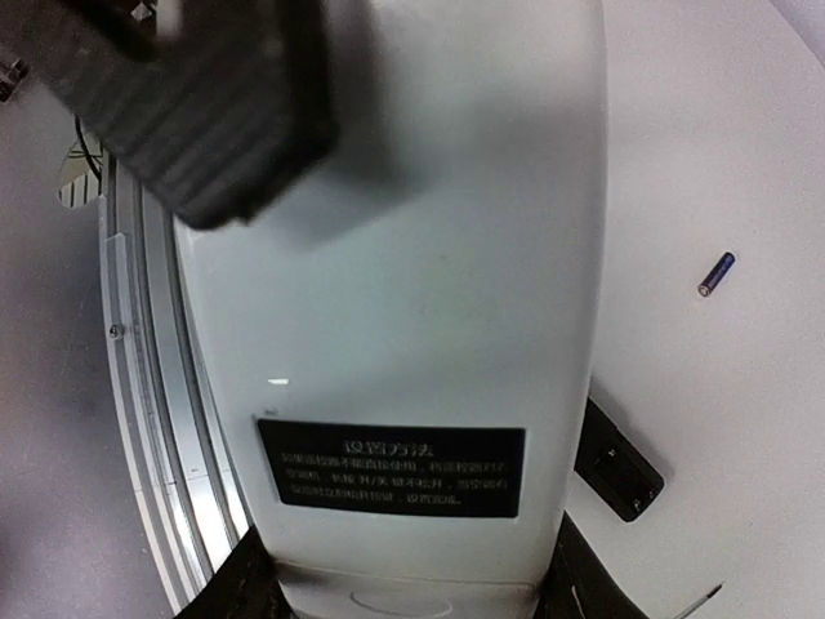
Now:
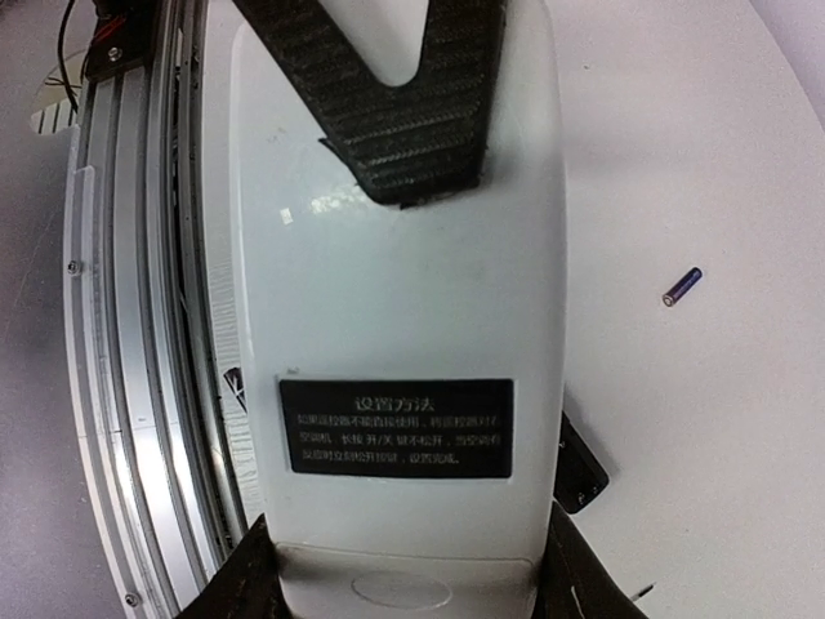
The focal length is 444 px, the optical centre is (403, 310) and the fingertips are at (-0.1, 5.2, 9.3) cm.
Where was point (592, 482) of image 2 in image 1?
[647, 487]
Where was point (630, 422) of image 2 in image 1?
[680, 421]
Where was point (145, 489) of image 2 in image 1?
[203, 537]
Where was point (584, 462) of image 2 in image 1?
[636, 467]
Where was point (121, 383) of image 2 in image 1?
[172, 437]
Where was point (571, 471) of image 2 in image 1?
[623, 478]
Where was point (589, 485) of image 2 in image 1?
[644, 490]
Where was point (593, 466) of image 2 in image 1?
[646, 470]
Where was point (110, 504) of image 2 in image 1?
[170, 553]
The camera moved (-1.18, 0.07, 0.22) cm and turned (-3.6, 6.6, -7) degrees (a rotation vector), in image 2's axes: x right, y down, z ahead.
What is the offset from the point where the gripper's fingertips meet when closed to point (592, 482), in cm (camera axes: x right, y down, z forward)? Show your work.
In image 1: (647, 487)
Lens distortion: too large to triangulate
Depth ≈ 26.2 cm
Right of the camera ≈ 12.6 cm
Down from the camera ≈ 11.5 cm
From the fingertips = (right, down, depth) - fingertips = (12.6, 11.5, 26.2) - (-0.1, 5.2, 9.3) = (12.7, 6.3, 16.9) cm
Between the fingers? no
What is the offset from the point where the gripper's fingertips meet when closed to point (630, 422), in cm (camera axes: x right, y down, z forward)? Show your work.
In image 1: (680, 421)
Lens distortion: too large to triangulate
Depth ≈ 27.9 cm
Right of the camera ≈ 16.1 cm
Down from the camera ≈ 7.9 cm
From the fingertips = (right, down, depth) - fingertips = (16.1, 7.9, 27.9) - (-0.1, 5.2, 9.3) = (16.2, 2.7, 18.6) cm
Between the fingers? no
